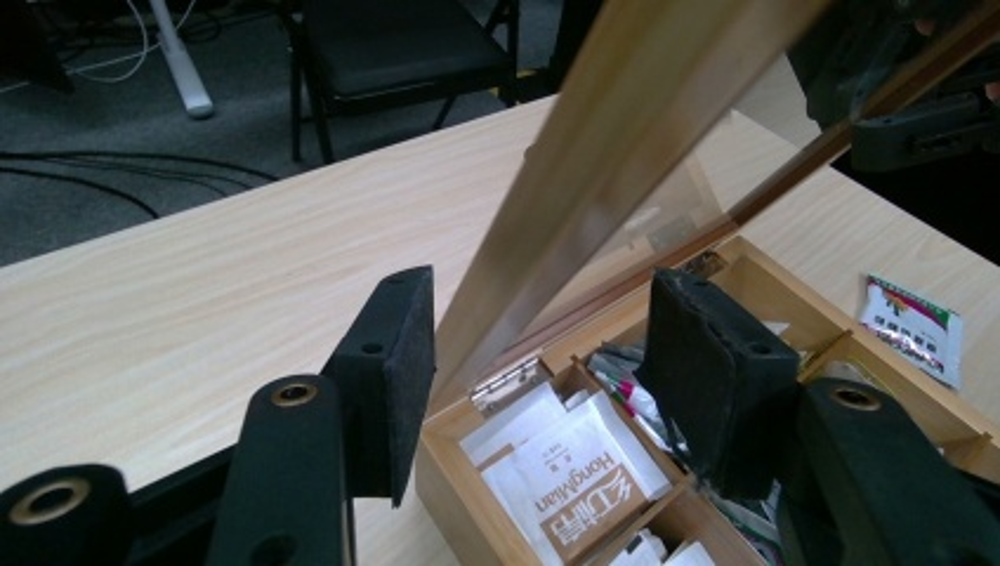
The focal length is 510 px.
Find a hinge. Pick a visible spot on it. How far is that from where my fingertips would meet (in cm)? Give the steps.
Where the fingertips would meet: pixel (543, 316), depth ≈ 11.4 cm
Hinge: pixel (501, 390), depth ≈ 22.6 cm
Ahead = object depth − fingertip depth = 22.6 − 11.4 = 11.2 cm
Right of the fingertips ≈ -0.9 cm
Down from the fingertips ≈ 4.0 cm
Distance = √(ahead² + right² + down²) = √(11.2² + (-0.9)² + 4.0²) = 11.9 cm
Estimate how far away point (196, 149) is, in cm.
136.0
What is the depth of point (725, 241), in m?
0.303
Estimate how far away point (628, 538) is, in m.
0.206
